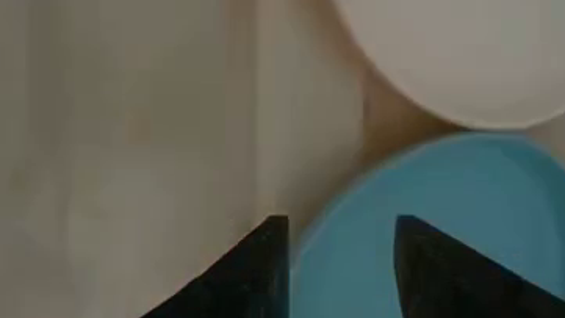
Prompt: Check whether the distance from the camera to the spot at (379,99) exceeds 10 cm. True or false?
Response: True

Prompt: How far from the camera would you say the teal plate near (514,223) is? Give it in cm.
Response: 24.7 cm

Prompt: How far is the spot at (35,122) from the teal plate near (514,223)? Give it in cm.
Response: 21.6 cm

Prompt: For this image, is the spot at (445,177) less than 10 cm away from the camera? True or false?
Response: False

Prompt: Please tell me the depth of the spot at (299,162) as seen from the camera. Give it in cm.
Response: 20.2 cm

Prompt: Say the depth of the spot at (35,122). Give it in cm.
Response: 16.4 cm

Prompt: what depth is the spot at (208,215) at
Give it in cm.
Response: 19.2 cm

